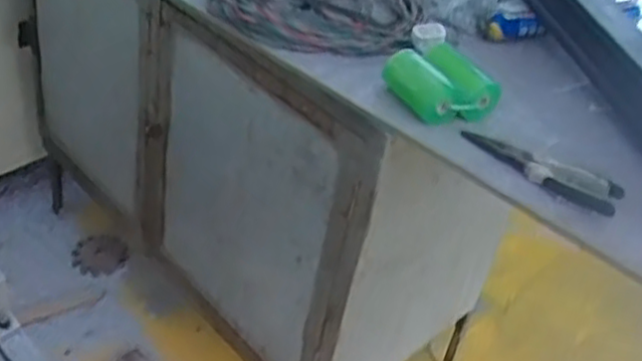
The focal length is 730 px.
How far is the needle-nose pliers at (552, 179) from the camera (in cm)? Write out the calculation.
Edges: (460, 134), (622, 198)
Real size parallel to the image plane ~ 20.5 cm
Size in pixels = sqrt((622 - 460)**2 + (198 - 134)**2) = 174 px
Distance = focal length * real size / size in pixels = 730 * 20.5 / 174 = 86.0 cm
